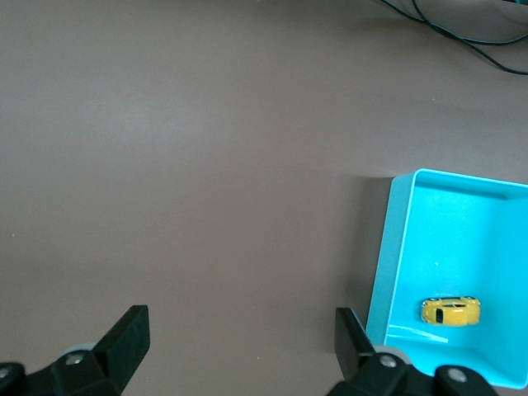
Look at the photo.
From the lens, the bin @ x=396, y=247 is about 51cm away.
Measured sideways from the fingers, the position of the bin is 22cm to the right.
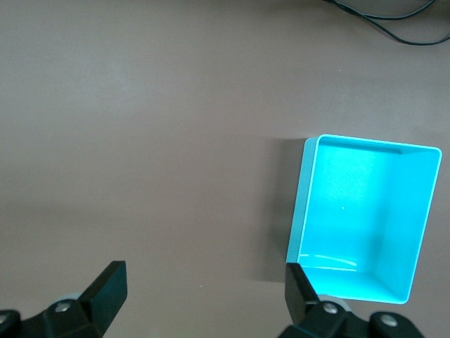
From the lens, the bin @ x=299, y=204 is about 58cm away.
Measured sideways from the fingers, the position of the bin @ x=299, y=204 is 17cm to the right.
